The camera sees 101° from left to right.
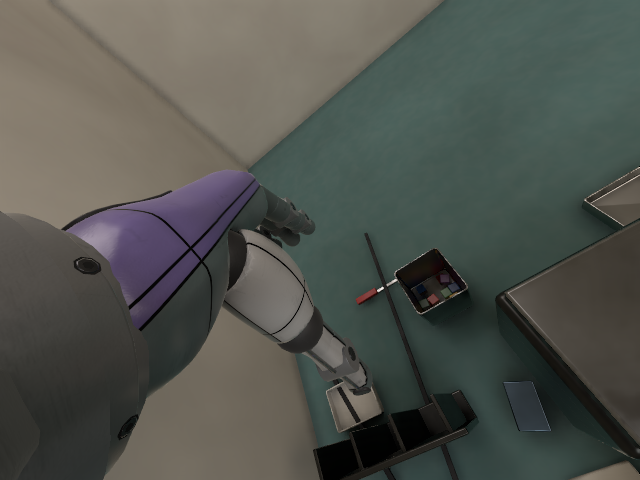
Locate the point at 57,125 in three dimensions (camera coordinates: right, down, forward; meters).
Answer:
(-0.609, -0.266, 0.613)

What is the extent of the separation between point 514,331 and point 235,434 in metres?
0.544

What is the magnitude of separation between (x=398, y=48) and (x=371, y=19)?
7.06 inches

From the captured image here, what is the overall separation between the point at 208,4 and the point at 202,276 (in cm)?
136.7

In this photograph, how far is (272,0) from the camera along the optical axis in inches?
41.66

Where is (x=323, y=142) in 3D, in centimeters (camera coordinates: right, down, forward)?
(1.7, -47.0, 127.4)

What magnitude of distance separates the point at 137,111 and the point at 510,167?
1.225m

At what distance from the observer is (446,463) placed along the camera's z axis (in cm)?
55.7

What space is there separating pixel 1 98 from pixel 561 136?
1.311 meters

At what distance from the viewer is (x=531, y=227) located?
659 mm

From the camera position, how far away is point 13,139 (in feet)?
1.668

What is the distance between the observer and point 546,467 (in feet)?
1.585

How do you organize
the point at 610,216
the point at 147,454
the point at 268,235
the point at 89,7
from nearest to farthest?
the point at 268,235 < the point at 147,454 < the point at 610,216 < the point at 89,7

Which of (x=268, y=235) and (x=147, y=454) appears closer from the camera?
(x=268, y=235)

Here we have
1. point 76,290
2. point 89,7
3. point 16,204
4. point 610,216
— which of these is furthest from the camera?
point 89,7

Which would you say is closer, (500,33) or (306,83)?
(500,33)

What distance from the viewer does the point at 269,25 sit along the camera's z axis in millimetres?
1111

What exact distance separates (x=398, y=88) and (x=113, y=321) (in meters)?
1.350

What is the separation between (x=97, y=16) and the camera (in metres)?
0.942

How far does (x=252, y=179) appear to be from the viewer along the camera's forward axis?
5.03 inches

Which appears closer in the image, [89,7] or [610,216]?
[610,216]

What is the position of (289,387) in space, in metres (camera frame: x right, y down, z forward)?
(-0.086, 0.416, 0.745)

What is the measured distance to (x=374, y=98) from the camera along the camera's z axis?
1.211 meters
